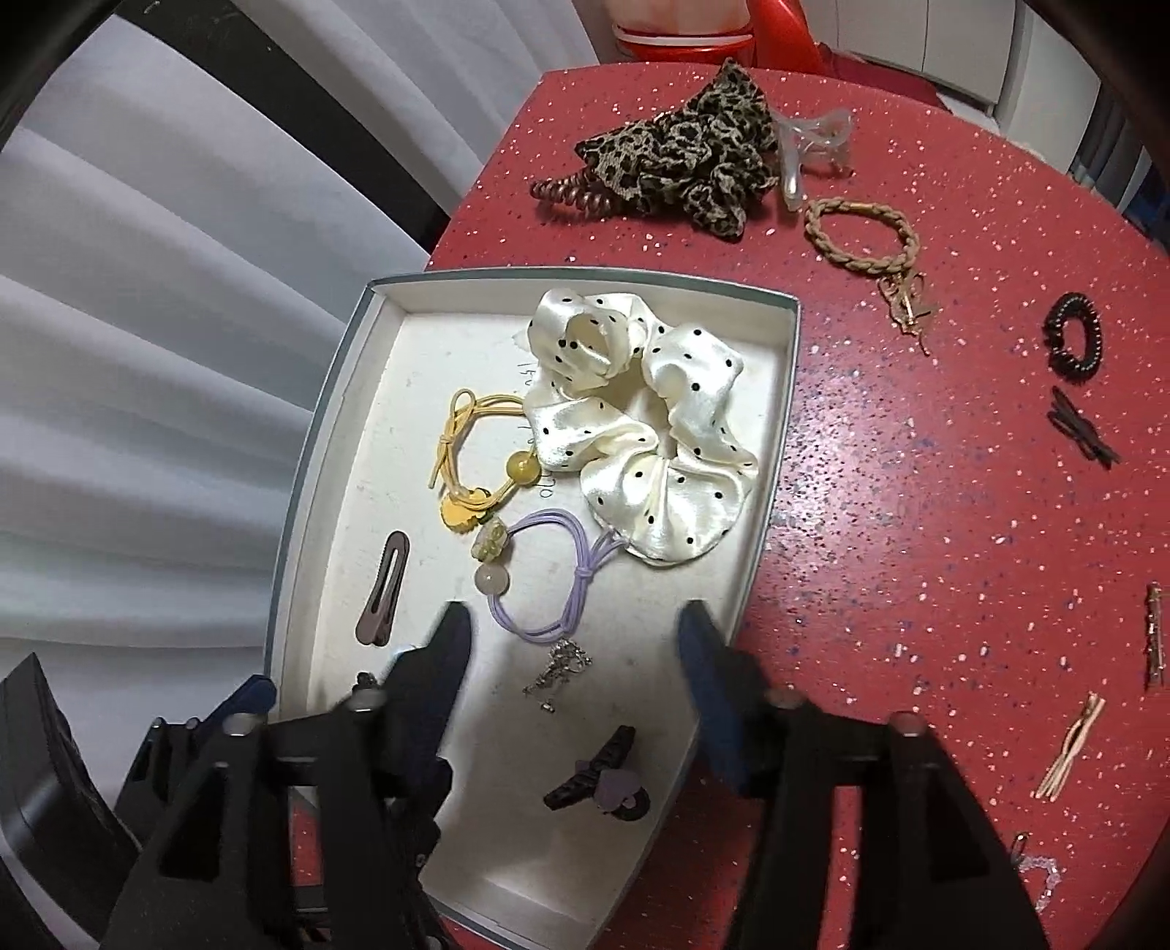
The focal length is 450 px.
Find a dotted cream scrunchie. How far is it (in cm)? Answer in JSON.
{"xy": [672, 506], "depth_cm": 14.7}
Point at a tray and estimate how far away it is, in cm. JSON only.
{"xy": [521, 872], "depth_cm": 15.7}
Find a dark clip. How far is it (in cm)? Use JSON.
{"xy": [375, 621], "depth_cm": 19.3}
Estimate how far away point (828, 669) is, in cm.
13.8
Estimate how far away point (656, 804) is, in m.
0.145
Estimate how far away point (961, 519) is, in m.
0.127
